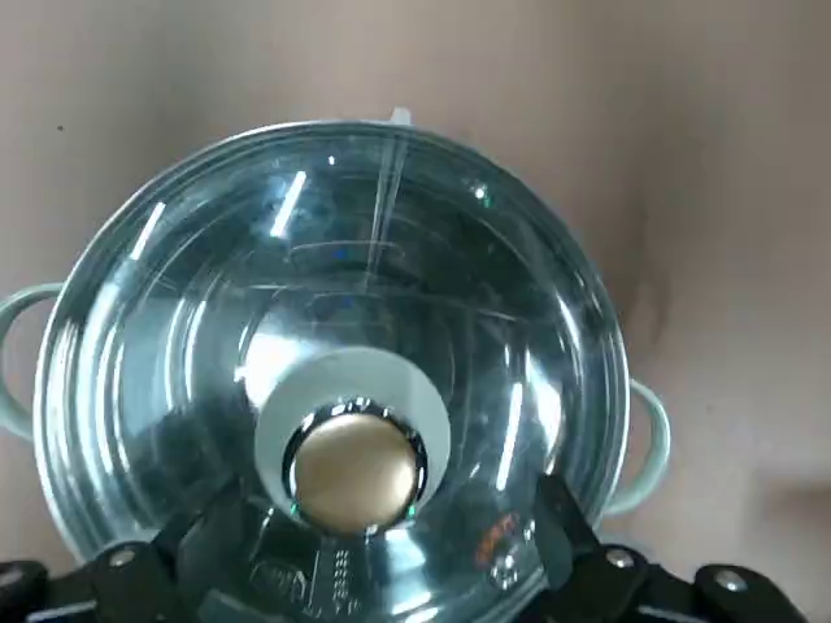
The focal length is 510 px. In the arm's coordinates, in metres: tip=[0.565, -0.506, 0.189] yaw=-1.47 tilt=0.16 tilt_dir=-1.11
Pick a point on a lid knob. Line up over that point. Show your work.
Lid knob: pixel (355, 465)
Spot straight below the gripper: (390, 479)
Error right in the picture ≈ -0.011 m
Error up in the picture ≈ 0.005 m
Picture right, in the arm's axes = (cos(yaw), sin(yaw)) = (cos(-1.47), sin(-1.47)) = (0.101, -0.995)
Picture up, in the arm's axes = (-sin(yaw), cos(yaw)) = (0.995, 0.101)
Move = error right × picture right + error up × picture up = -0.011 × (0.101, -0.995) + 0.005 × (0.995, 0.101) = (0.004, 0.011) m
Target = tip + move = (0.565, -0.506) + (0.004, 0.011) = (0.569, -0.495) m
Distance to move = √(0.004² + 0.011²) = 0.012 m
Already lined up (within 0.02 m)? 0.012 < 0.02, so yes
